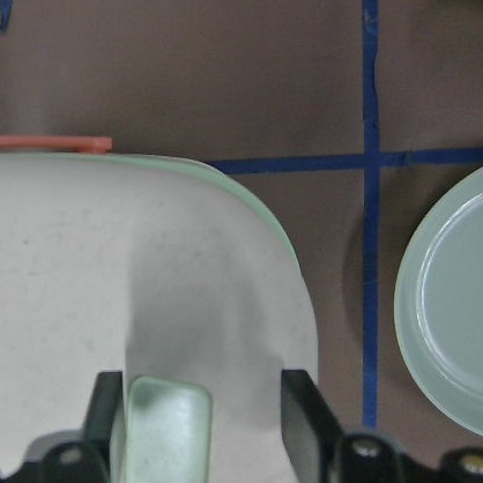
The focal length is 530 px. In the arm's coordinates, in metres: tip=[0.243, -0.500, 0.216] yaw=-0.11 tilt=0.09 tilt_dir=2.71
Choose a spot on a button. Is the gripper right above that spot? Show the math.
Button: at (166, 431)
Going straight down, the gripper lands at: (202, 393)
Offset right in the image ≈ -0.011 m
Offset up in the image ≈ -0.009 m
Image right, in the arm's axes = (cos(yaw), sin(yaw)) = (cos(-0.11), sin(-0.11)) = (0.994, -0.110)
Image up, in the arm's axes = (-sin(yaw), cos(yaw)) = (0.110, 0.994)
Move = offset right × image right + offset up × image up = -0.011 × (0.994, -0.110) + (-0.009) × (0.110, 0.994) = (-0.012, -0.008) m
Target = tip + move = (0.243, -0.500) + (-0.012, -0.008) = (0.231, -0.508) m
Distance to move = √((-0.012)² + (-0.008)²) = 0.014 m
Lined up (within 0.02 m)? 0.014 < 0.02, so yes
